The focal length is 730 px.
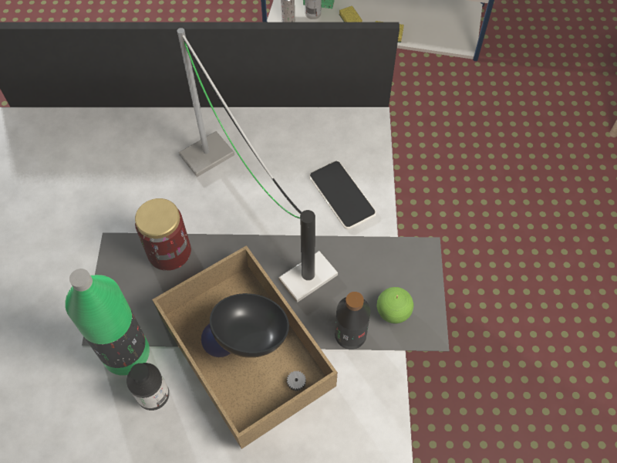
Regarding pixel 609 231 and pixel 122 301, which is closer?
pixel 122 301

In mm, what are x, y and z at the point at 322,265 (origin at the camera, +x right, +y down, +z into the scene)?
(28, 65, 1425)

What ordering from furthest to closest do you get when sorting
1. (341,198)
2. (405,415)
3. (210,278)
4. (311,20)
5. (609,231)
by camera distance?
(311,20)
(609,231)
(341,198)
(210,278)
(405,415)

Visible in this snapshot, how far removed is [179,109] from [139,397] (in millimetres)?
687

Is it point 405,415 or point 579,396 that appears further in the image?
point 579,396

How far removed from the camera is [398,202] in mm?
2484

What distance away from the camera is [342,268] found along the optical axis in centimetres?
143.8

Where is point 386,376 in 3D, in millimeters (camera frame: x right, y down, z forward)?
(142, 264, 1329)

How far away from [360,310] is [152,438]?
42.7cm

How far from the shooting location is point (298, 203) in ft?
4.976

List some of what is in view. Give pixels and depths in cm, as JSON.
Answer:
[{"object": "phone", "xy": [342, 194], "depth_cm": 151.7}]

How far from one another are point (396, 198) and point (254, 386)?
4.270ft

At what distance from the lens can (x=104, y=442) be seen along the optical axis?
1272mm

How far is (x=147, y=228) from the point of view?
1.323 m

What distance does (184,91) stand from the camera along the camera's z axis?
5.603 ft

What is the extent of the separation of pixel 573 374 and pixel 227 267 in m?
1.282

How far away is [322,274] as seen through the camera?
141.5 centimetres

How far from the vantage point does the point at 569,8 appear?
9.647ft
